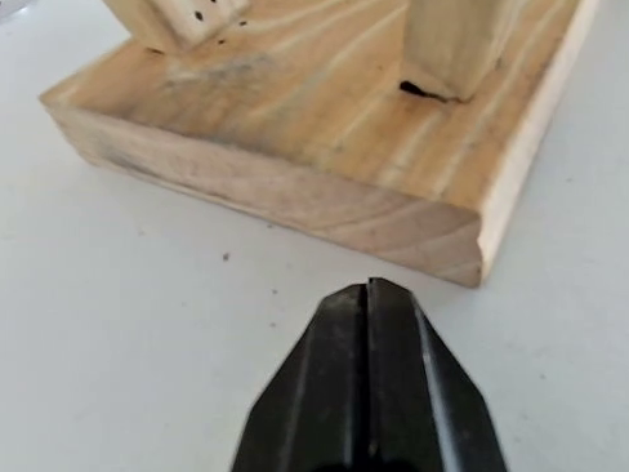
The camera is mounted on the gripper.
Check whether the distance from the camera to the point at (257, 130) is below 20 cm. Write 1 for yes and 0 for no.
1
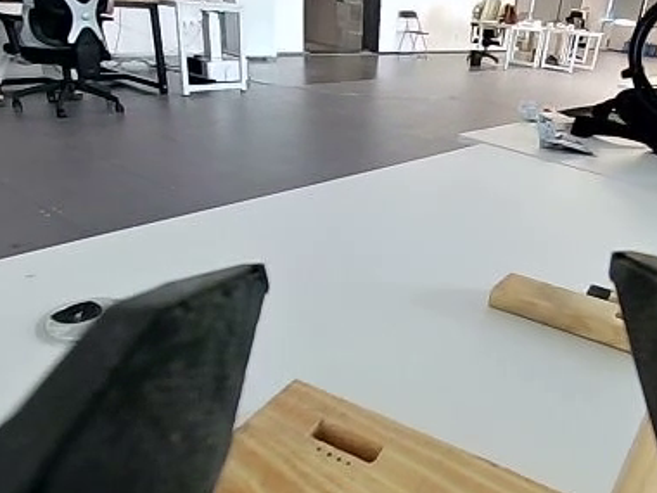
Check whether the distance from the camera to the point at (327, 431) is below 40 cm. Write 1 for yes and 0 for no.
1
